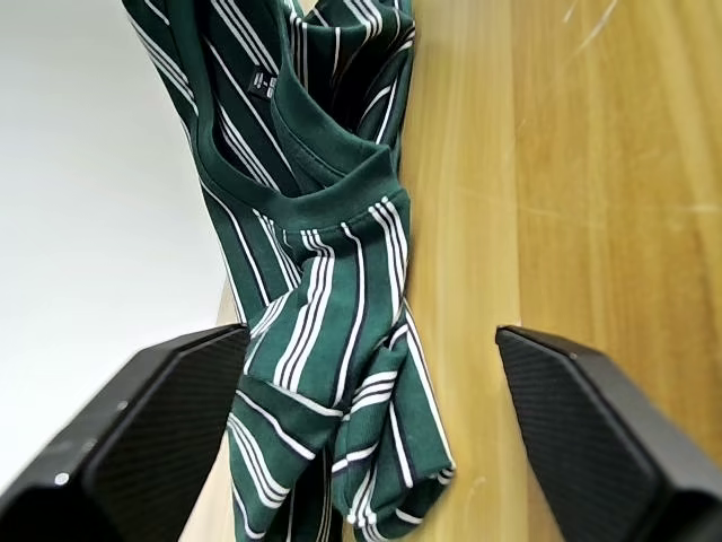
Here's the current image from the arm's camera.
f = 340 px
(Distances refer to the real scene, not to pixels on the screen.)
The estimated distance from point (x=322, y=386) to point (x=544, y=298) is 3.5 in.
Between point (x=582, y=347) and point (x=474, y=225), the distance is 3.4 in.
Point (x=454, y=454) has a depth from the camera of 4.8 in.
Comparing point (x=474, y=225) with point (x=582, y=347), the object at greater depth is point (x=474, y=225).
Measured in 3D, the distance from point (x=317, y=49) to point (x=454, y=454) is 8.5 in.
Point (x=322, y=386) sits 5.4 in from the camera.
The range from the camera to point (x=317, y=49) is 7.6 in.
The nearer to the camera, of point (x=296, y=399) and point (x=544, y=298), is point (x=544, y=298).
